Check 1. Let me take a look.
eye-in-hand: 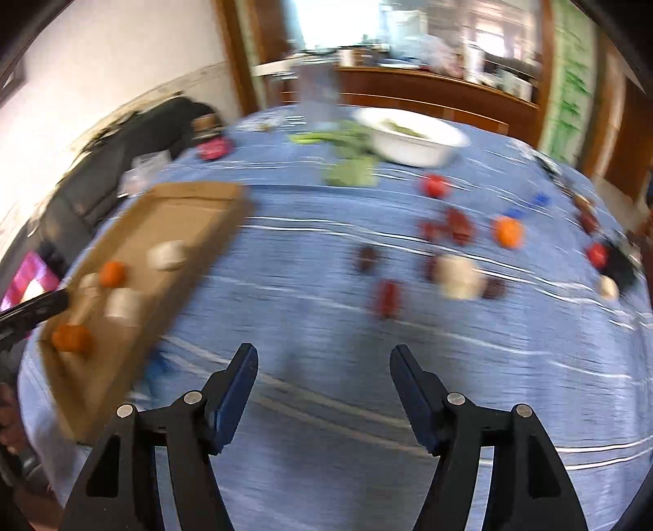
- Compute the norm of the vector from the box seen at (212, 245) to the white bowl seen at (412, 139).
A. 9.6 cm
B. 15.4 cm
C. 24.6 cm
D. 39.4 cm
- C
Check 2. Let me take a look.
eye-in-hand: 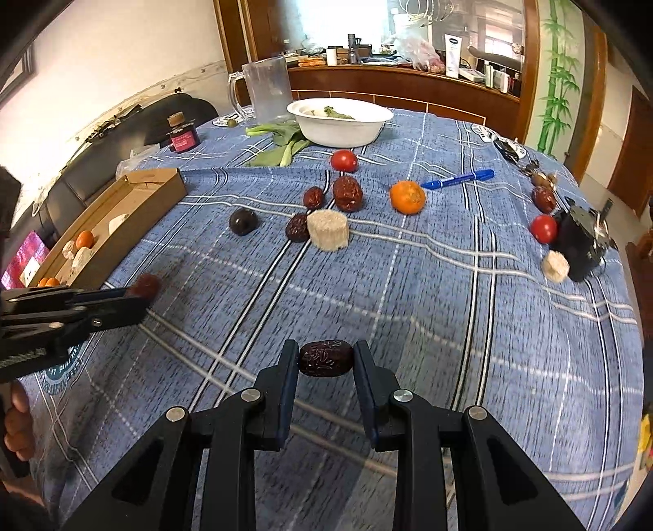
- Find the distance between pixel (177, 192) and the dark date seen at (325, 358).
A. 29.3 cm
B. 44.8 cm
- A
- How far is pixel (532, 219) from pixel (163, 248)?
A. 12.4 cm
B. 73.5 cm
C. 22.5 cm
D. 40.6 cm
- D
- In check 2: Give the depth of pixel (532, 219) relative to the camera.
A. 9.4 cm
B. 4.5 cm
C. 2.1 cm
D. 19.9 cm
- D
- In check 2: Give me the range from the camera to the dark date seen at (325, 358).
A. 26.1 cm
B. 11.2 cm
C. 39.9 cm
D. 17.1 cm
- B
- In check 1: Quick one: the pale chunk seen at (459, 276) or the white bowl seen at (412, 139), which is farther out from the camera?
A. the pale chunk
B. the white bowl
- B
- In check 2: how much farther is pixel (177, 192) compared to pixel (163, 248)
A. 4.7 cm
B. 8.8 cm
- A
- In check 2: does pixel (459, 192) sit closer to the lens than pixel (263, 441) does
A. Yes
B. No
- B
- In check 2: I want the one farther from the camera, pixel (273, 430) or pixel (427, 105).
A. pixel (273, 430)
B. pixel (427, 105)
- B
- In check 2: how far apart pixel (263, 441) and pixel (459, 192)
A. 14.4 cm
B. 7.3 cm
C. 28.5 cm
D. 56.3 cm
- C
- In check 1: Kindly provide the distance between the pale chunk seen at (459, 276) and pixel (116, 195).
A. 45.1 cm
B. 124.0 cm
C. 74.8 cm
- B
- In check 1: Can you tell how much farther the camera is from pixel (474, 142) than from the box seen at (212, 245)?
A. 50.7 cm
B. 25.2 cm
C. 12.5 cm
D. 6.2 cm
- C
